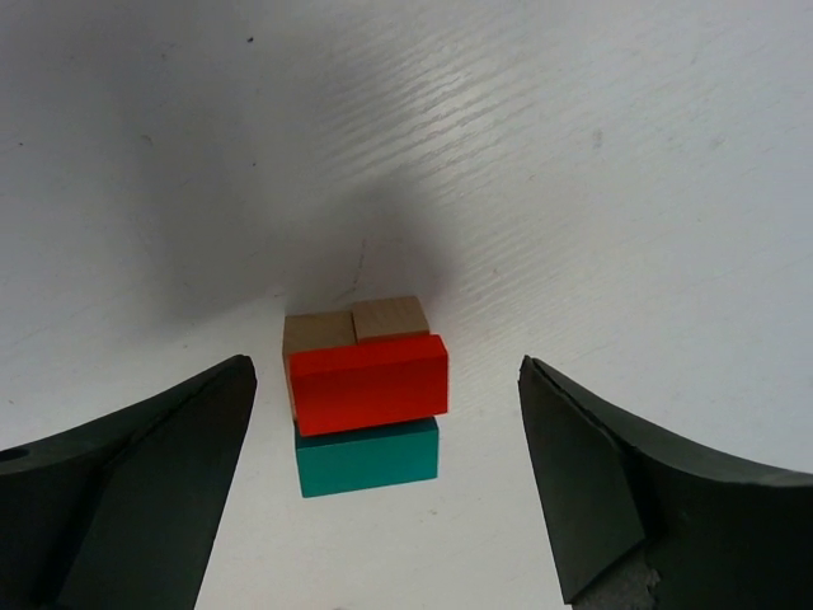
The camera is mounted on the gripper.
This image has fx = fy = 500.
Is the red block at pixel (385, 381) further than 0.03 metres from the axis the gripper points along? nope
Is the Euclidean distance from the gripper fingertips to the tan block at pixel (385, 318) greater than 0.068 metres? nope
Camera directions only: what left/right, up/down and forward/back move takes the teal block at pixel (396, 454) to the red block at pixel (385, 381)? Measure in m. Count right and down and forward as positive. [-0.003, -0.028, -0.014]
